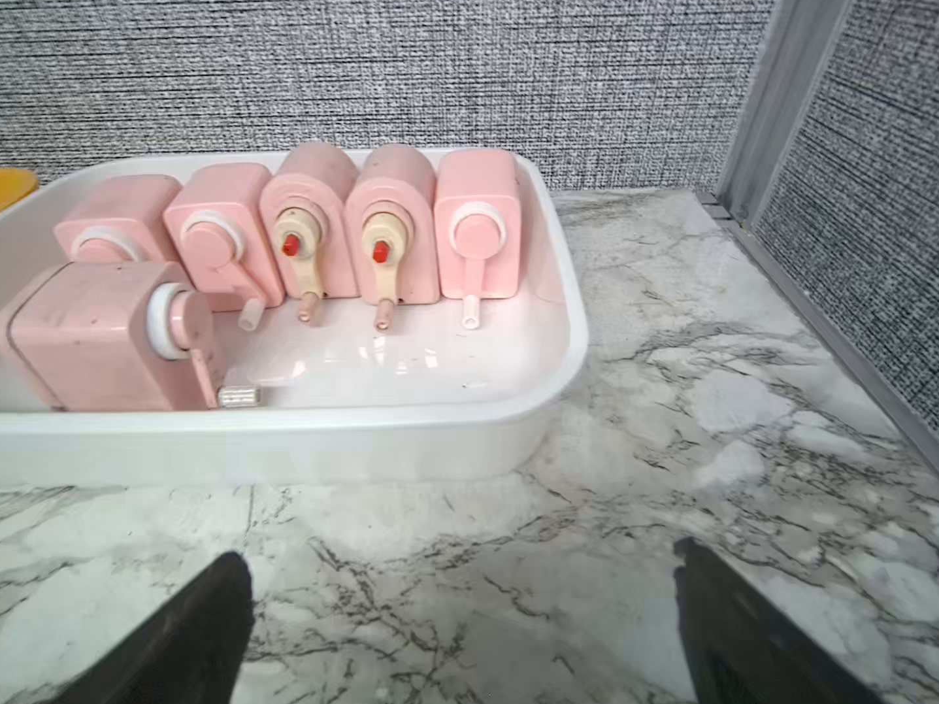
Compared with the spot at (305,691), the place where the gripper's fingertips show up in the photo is higher.
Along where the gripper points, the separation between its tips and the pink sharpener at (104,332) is 11 cm.
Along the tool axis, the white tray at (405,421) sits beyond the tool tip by 6 cm.
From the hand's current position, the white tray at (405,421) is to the left.
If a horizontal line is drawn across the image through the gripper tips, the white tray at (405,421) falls above it.
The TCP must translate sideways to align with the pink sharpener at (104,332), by 16 cm to the left.
